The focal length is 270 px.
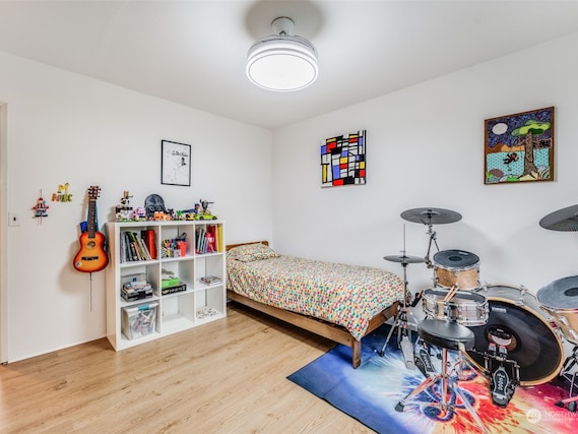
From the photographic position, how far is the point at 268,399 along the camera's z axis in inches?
72.6

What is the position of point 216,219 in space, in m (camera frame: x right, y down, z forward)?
(-0.90, 0.02, 3.32)

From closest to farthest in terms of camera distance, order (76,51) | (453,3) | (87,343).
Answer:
(453,3)
(76,51)
(87,343)

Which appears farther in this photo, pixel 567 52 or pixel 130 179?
pixel 130 179

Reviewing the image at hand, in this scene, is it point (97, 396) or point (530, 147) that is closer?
point (97, 396)

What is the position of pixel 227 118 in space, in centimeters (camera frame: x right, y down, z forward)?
(-87, -137, 374)

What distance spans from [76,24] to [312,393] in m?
3.09

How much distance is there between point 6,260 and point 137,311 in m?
1.12

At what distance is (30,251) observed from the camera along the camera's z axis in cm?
227

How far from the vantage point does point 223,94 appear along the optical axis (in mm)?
2976

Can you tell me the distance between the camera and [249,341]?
266 centimetres

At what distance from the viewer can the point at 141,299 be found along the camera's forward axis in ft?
8.48

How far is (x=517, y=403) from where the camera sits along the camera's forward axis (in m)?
1.86

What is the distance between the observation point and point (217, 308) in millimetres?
3288

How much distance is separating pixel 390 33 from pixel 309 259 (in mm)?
2660

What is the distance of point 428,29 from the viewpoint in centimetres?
202

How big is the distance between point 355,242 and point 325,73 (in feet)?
6.27

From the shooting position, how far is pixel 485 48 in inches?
89.9

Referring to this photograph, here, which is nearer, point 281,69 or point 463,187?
point 281,69

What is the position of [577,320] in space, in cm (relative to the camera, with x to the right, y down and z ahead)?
(160, 58, 159)

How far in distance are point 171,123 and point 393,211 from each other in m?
2.77

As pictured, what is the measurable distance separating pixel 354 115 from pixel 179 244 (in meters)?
2.57

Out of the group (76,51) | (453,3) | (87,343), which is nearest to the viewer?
(453,3)
